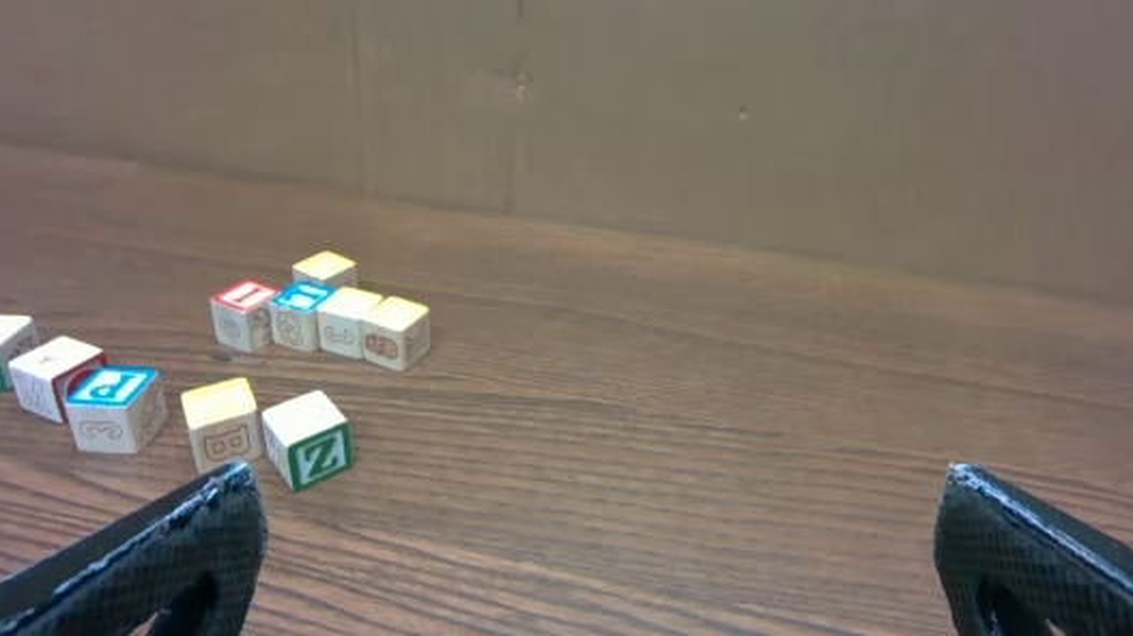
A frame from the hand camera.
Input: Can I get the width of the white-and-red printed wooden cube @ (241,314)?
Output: About 34 mm.
